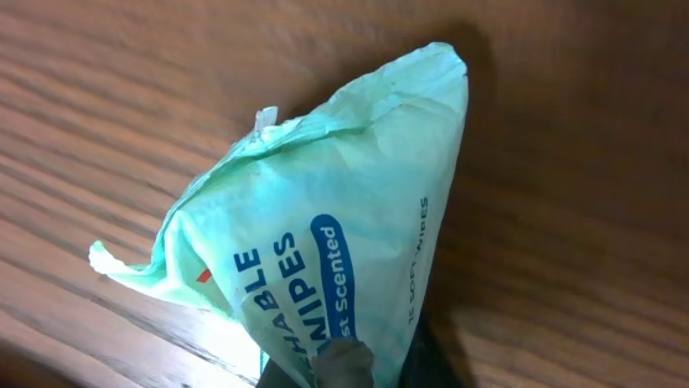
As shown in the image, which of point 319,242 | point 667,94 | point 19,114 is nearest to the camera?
point 319,242

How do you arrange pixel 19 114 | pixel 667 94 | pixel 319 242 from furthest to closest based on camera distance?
pixel 19 114, pixel 667 94, pixel 319 242

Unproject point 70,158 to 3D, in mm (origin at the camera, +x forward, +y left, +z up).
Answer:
(111, 76, 10)

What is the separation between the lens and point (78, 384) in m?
0.122

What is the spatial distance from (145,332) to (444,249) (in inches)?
3.48

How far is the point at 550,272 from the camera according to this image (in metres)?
0.098

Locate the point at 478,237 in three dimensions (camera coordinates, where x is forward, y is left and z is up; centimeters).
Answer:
(9.9, -3.3, -1.1)

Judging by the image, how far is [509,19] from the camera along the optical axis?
0.298ft

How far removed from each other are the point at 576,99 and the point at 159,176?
105 mm

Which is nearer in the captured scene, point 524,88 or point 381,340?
point 381,340

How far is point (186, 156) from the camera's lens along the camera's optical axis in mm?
106

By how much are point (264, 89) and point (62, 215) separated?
7.0 centimetres

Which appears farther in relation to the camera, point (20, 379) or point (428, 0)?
point (20, 379)

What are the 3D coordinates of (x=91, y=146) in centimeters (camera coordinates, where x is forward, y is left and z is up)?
(10.9, 6.9, 1.3)

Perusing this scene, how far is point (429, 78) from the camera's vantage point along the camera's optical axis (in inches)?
3.16

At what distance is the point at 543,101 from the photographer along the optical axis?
0.092 meters

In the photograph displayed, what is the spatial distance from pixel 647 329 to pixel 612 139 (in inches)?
1.85

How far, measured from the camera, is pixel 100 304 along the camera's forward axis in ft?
0.382

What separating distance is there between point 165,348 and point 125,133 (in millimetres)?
62

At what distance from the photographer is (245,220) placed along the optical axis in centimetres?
6.9

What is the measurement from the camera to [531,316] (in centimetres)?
10.0

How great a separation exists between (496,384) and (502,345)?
11mm

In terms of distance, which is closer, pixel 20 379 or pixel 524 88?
pixel 524 88
